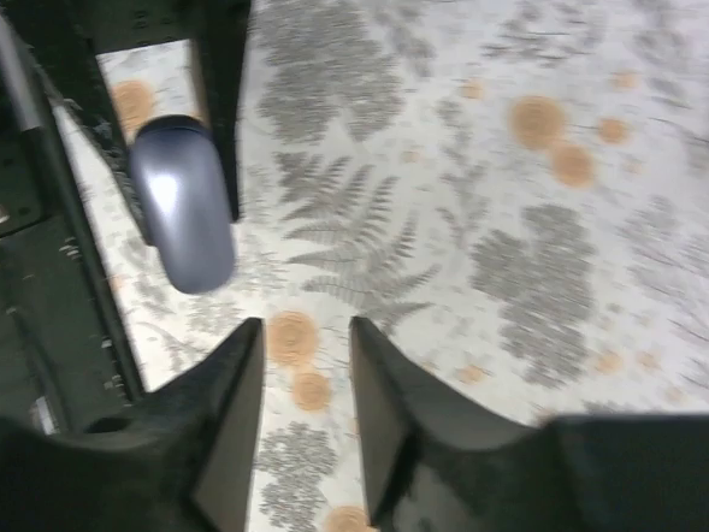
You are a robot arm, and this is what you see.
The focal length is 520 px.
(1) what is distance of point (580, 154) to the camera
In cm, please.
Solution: Roughly 38.8 cm from the viewpoint.
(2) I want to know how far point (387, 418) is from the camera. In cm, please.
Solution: 8.1 cm from the camera.
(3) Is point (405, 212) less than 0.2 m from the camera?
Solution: No.
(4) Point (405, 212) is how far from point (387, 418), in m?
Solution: It comes to 0.311 m.
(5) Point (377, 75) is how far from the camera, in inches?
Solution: 15.3 in.
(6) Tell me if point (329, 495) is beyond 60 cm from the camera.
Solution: No.
